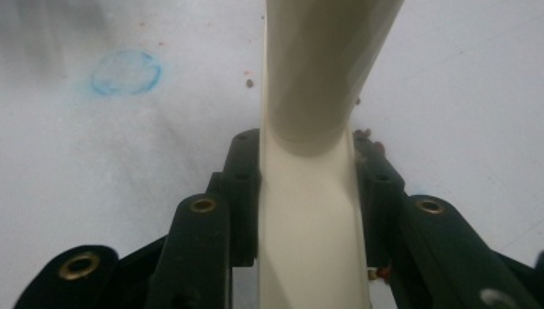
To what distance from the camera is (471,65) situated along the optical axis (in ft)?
0.78

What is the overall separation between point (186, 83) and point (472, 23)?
24.3cm

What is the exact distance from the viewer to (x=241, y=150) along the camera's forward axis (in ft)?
0.31

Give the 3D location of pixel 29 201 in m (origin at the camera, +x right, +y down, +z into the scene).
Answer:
(-0.135, 0.026, 0.175)

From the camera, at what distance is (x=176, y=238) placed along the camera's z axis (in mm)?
63

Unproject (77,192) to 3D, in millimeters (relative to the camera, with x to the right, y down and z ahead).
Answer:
(-111, 22, 178)

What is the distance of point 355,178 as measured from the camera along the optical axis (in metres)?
0.09

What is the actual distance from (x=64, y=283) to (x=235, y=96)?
0.567ft

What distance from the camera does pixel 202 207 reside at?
0.247 ft

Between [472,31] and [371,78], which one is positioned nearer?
[371,78]

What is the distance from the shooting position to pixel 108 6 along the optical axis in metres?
0.26

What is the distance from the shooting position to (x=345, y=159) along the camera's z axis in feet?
0.30

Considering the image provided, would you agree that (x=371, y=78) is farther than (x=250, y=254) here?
Yes

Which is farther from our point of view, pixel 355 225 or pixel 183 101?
pixel 183 101

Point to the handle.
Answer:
(308, 83)

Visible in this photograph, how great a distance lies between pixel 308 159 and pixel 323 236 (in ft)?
0.07

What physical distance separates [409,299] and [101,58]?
0.25 meters

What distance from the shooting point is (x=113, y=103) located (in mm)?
210
